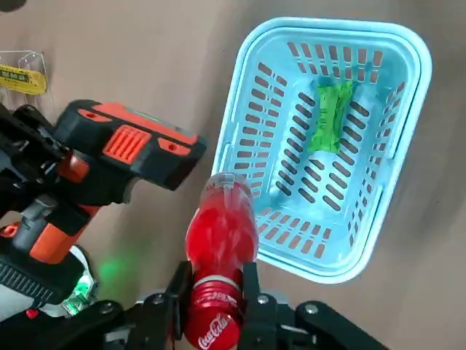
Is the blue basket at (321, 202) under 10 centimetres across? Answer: No
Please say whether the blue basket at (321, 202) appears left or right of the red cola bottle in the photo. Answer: Right
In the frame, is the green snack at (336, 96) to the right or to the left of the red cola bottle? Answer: Right
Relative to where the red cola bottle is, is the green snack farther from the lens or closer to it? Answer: Farther
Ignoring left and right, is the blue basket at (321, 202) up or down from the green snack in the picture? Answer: Down
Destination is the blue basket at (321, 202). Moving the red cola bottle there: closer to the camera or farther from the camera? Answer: Farther
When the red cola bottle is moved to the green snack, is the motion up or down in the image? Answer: Up
